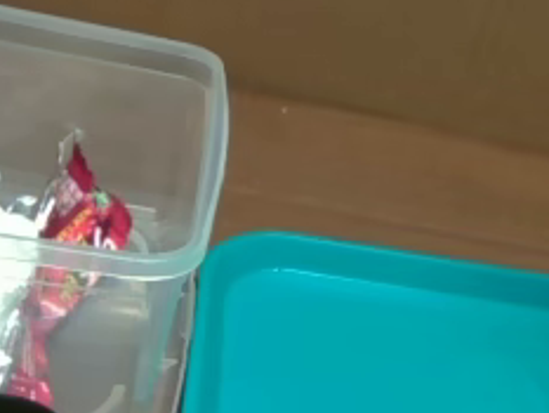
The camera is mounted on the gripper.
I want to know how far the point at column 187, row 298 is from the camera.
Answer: approximately 36.0 cm
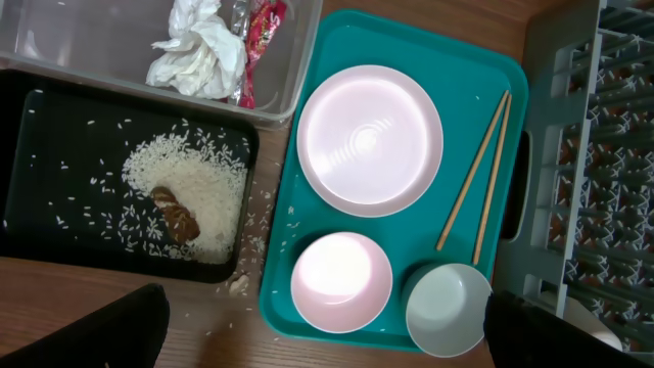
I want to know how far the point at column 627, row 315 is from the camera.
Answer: approximately 44.1 cm
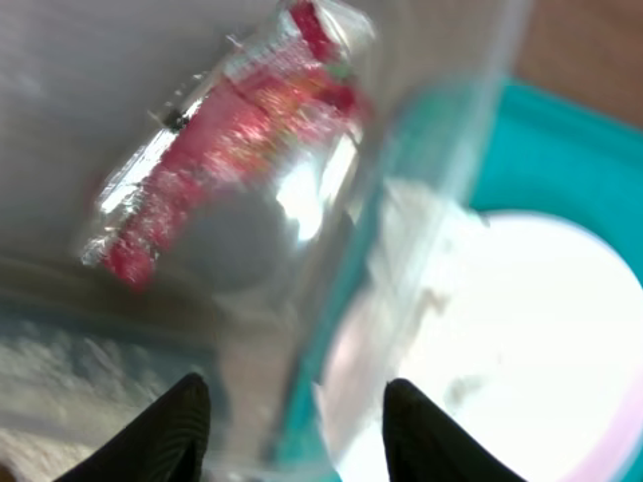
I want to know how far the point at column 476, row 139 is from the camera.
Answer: approximately 23.1 cm
